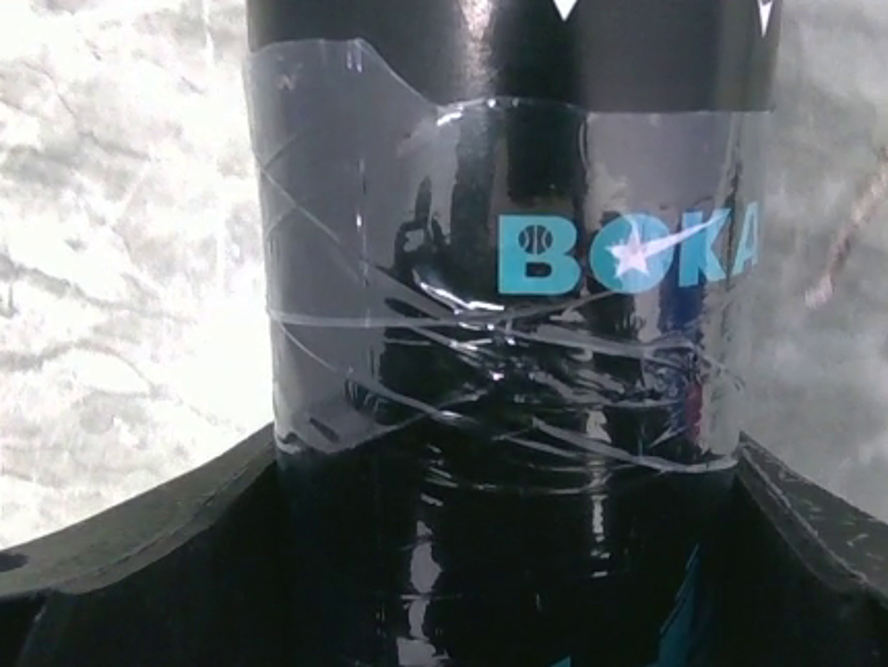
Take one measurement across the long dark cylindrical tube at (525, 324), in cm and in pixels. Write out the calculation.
Physical size ≈ 5.3 cm
Edges: (273, 324), (744, 324)
Size in the image = 744 - 273 = 471 px
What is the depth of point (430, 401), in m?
0.080
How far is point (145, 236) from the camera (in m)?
0.149
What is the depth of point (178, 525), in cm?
8.7
